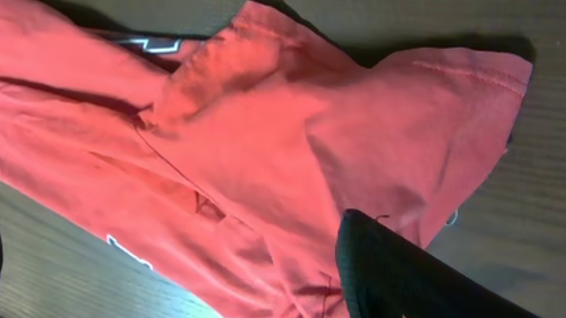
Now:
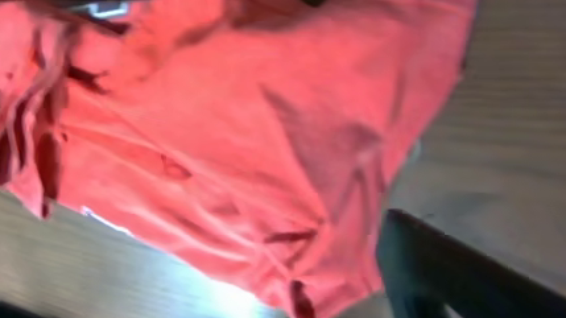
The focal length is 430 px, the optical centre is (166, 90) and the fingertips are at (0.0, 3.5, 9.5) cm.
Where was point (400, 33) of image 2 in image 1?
[452, 103]
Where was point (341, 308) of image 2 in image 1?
out of view
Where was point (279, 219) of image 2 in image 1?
[312, 271]
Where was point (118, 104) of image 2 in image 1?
[157, 140]
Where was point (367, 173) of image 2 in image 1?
[407, 235]
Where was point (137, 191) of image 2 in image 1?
[166, 226]
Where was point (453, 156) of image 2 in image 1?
[491, 227]
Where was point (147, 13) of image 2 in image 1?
[199, 55]
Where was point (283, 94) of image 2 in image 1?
[331, 148]
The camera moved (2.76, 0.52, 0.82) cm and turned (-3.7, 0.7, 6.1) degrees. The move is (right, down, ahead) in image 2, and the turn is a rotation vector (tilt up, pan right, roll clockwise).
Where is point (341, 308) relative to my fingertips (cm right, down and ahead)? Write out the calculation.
Same point in image 1: out of view, so can't triangulate
Estimated depth ≈ 28.3 cm
Right of the camera ≈ 11.7 cm
Down from the camera ≈ 14.5 cm
Offset = (right, down, depth) − fingertips = (11.7, 14.5, 28.3) − (0.0, 3.5, 9.5) = (11.7, 11.0, 18.8) cm
Would closing now pinch that exact spot? no
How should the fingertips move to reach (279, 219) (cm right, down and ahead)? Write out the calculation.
Same point in image 1: (312, 271)
Lens distortion: small
Corrected for the turn = (312, 271) rotated by (3.7, -0.7, -6.1) degrees = (319, 223)
Shift in x = 319 − 279 = 40 px
Pixels from centre = 319 − 166 = 153 px
Depth = (focal length × move right − pixels from centre × move ahead) / shift = (430 × 2.76 − 153 × 0.82) / 40 = (1186.8 − 125.46) / 40 = 1061.34 / 40 = 26.5 cm
Right of the camera = (x − centre x) × depth / focal length = (279 − 166) × 26.5 / 430 = 7.0 cm
Down from the camera = (y − centre y) × depth / focal length = (219 − 90) × 26.5 / 430 = 8.0 cm
Offset = (right, down, depth) − fingertips = (7.0, 8.0, 26.5) − (0.0, 3.5, 9.5) = (7.0, 4.5, 17.0) cm
Would closing now pinch that exact spot? no
